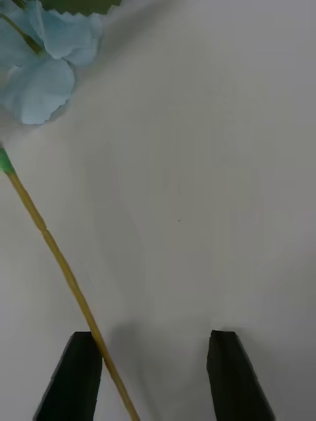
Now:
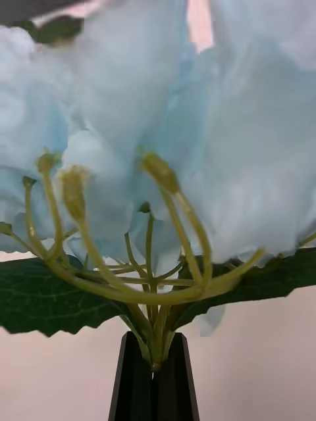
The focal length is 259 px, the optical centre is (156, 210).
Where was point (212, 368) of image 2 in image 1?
out of view
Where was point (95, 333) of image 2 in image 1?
out of view
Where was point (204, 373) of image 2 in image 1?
out of view
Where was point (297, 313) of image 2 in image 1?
out of view
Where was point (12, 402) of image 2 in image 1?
out of view
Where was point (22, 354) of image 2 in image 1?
out of view
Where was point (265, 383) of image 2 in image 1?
out of view
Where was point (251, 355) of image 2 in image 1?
out of view
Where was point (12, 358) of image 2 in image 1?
out of view
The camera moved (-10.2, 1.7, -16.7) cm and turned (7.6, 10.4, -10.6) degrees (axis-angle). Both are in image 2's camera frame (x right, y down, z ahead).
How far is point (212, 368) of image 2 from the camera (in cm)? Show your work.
In image 1: out of view, so can't triangulate
Estimated depth ~ 24.1 cm
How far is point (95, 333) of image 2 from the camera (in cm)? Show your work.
In image 1: out of view, so can't triangulate
Estimated depth ~ 24.2 cm
